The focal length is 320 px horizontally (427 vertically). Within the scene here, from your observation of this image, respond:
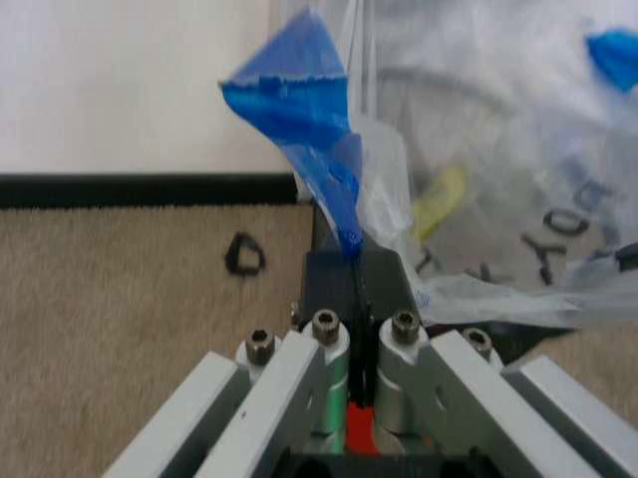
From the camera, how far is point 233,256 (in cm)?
50.1

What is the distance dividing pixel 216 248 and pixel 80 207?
0.223 meters

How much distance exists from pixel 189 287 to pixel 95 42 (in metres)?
0.257

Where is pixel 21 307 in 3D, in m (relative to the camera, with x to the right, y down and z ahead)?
(-0.385, 0.067, 0.416)

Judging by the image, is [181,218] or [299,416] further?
[181,218]

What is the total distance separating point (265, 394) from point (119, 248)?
505 mm

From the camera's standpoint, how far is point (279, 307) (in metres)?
0.465

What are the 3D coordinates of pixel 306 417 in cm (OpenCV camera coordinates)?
(-0.2, 3.2, 7.7)

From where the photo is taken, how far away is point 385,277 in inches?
4.36

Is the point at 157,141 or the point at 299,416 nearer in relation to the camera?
the point at 299,416

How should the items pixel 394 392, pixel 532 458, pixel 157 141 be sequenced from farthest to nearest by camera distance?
pixel 157 141 → pixel 394 392 → pixel 532 458

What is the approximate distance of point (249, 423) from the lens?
62mm

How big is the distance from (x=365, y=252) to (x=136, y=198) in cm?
50.0

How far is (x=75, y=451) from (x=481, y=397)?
428 mm

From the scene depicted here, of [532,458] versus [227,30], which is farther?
[227,30]

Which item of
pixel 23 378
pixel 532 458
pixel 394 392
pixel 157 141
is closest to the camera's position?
pixel 532 458

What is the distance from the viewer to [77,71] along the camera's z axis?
399mm

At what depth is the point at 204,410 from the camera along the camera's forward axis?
0.066 metres

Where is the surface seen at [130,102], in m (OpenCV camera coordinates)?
(-0.251, -0.138, 0.431)

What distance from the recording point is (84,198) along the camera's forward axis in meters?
0.499

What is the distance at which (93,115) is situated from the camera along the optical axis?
434 mm

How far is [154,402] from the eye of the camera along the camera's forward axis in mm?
376

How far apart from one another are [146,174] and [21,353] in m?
0.230
